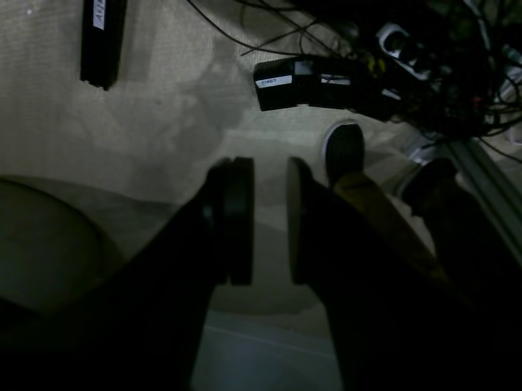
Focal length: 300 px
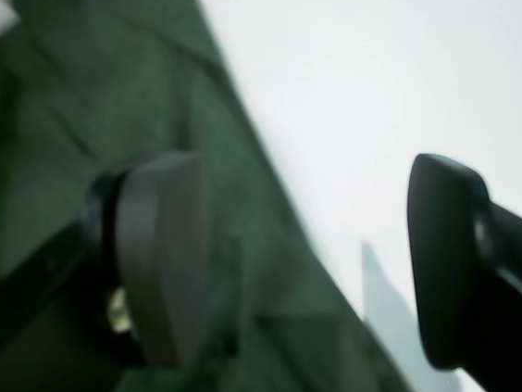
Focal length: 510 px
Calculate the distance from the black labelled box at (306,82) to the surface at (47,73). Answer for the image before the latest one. The distance separating the black labelled box at (306,82) and the surface at (47,73) is roughly 8.5 in.
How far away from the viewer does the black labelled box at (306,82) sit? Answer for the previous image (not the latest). From where the picture was taken, the black labelled box at (306,82) is about 9.9 in away.
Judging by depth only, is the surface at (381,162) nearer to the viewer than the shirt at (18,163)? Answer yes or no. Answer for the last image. Yes
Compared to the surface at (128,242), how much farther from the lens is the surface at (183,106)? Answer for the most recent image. The camera's distance to the surface at (183,106) is greater than its distance to the surface at (128,242) by 6.3 in.
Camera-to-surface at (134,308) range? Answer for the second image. From where the picture was taken, the surface at (134,308) is about 3.4 in away.
